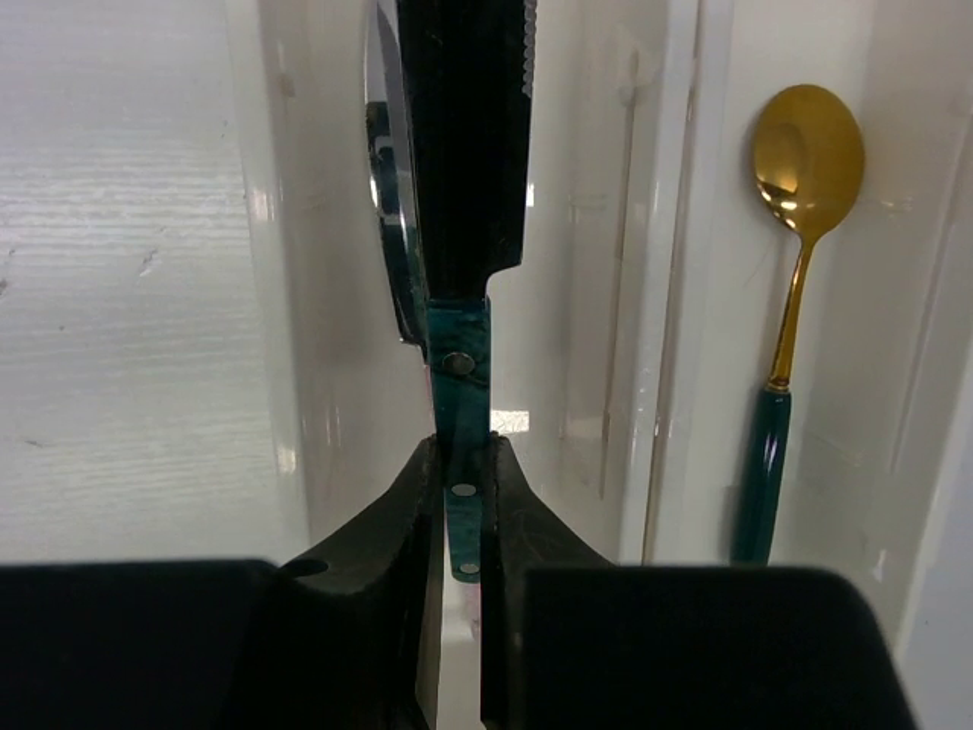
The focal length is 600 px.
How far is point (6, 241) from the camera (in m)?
0.172
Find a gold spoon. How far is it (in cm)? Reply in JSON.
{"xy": [809, 151], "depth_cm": 19.4}
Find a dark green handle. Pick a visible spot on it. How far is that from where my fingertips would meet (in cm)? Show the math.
Where the fingertips would meet: at (468, 447), depth ~ 14.9 cm
Dark green handle: at (771, 417), depth ~ 22.0 cm
Forward = object depth - fingertip depth = 22.0 - 14.9 = 7.1 cm
Right of the fingertips ~ 10.9 cm
Down from the fingertips ~ -0.2 cm
Total distance = sqrt(forward**2 + right**2 + down**2) = sqrt(7.1**2 + 10.9**2 + (-0.2)**2) = 13.0 cm
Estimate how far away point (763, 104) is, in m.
0.192
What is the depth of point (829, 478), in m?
0.223
